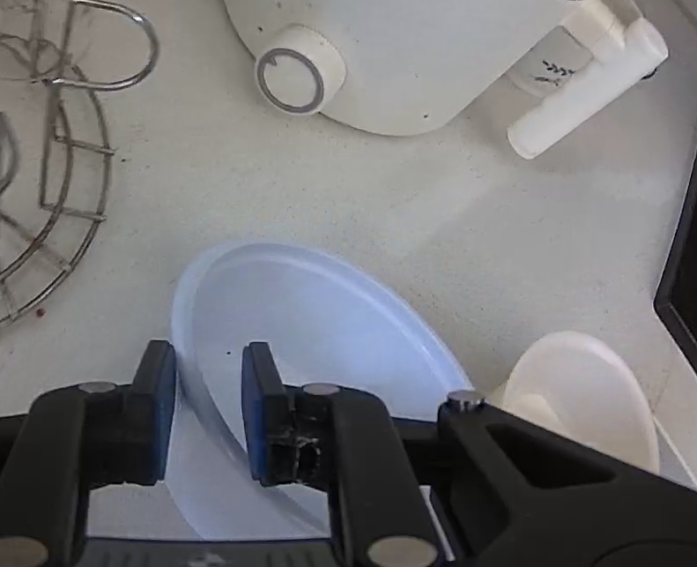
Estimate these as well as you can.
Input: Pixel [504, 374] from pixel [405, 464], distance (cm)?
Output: 26.2
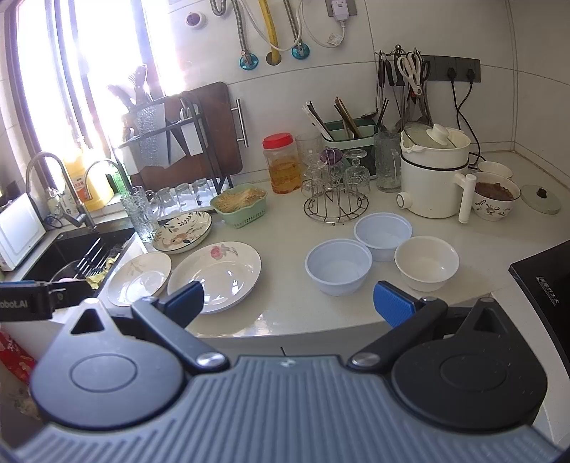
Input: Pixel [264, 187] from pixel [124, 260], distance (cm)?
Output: 50.4
